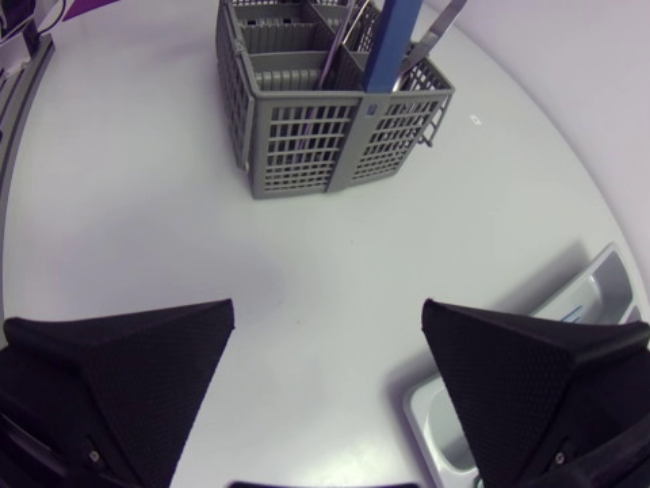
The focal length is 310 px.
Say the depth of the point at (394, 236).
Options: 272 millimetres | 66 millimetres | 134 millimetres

272 millimetres

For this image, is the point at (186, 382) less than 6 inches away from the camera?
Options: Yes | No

Yes

